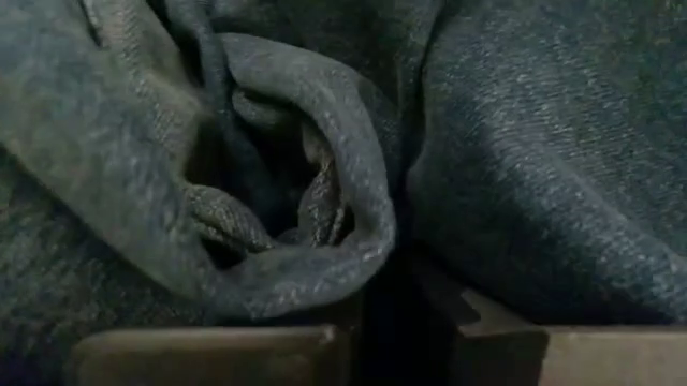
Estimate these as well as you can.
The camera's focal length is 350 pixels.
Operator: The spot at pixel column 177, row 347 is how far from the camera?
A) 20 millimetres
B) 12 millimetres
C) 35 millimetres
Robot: C)
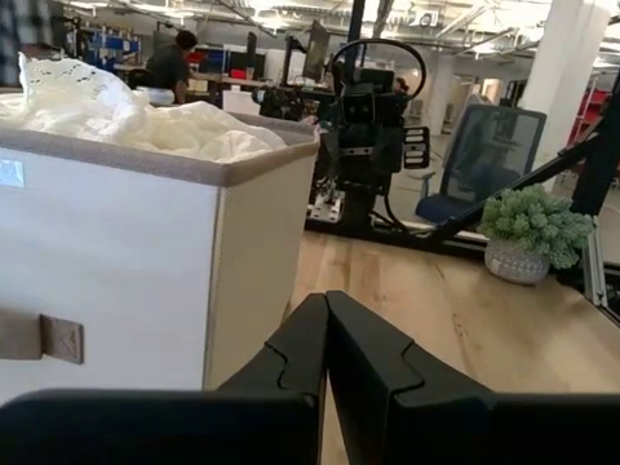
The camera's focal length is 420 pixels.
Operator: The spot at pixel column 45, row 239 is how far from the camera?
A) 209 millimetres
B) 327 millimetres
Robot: A)
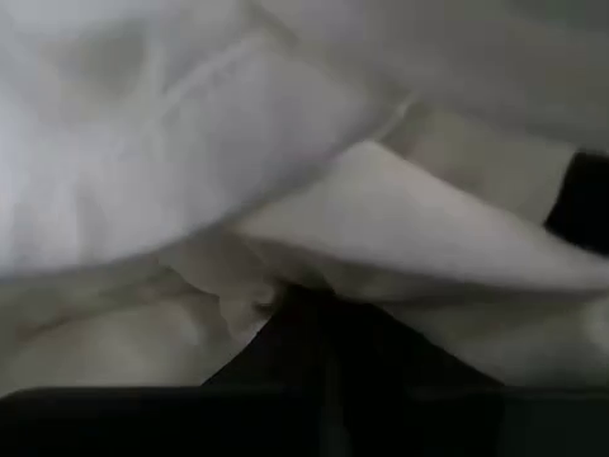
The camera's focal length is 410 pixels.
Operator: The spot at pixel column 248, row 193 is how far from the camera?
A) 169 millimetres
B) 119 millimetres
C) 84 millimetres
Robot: B)
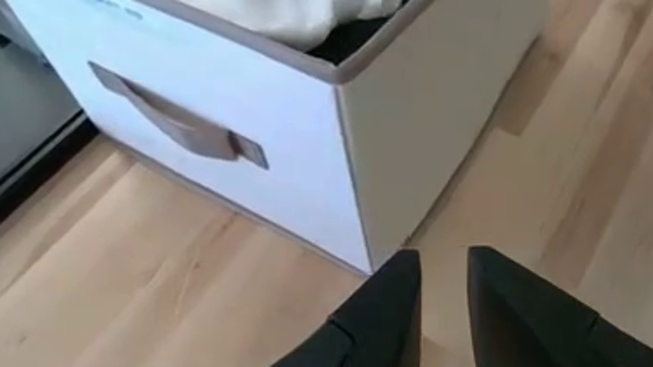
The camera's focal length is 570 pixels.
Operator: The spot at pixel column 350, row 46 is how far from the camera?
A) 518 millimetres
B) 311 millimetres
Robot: B)
